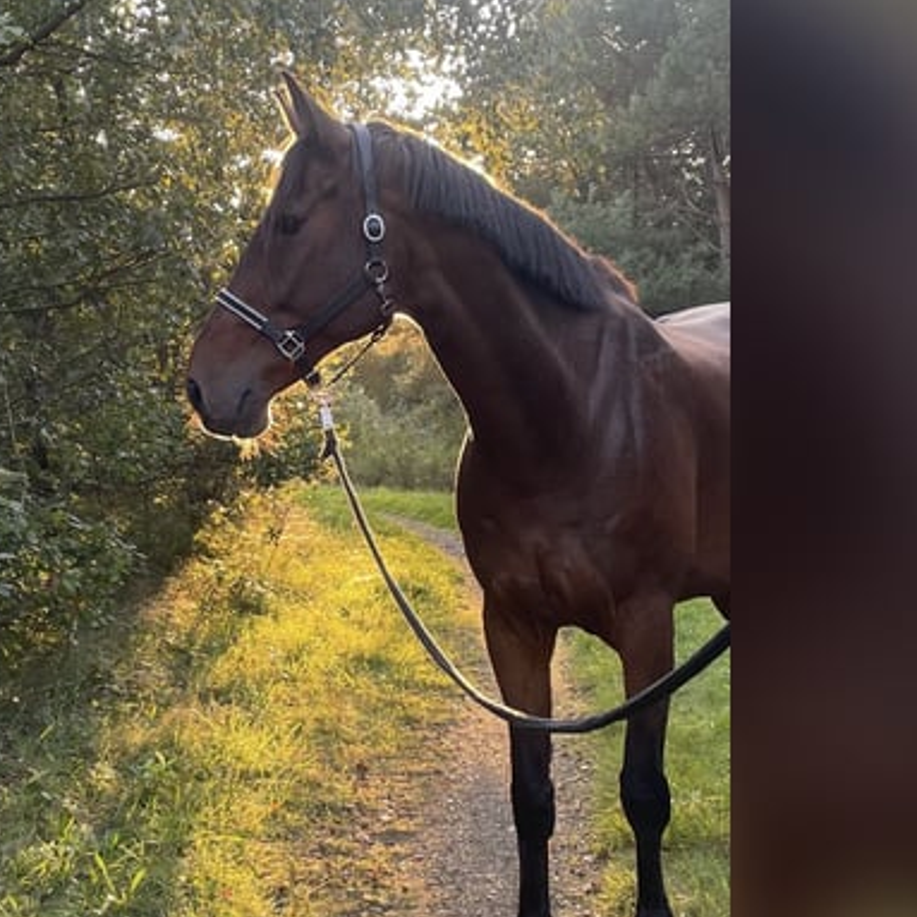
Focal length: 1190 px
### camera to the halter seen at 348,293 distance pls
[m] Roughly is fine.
2.59 meters

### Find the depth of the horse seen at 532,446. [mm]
2772 millimeters

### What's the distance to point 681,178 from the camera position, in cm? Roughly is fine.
260 centimeters

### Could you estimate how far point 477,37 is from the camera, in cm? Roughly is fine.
273 centimeters

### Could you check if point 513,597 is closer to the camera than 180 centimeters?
No

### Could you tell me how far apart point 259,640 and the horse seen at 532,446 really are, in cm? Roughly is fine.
87 centimeters

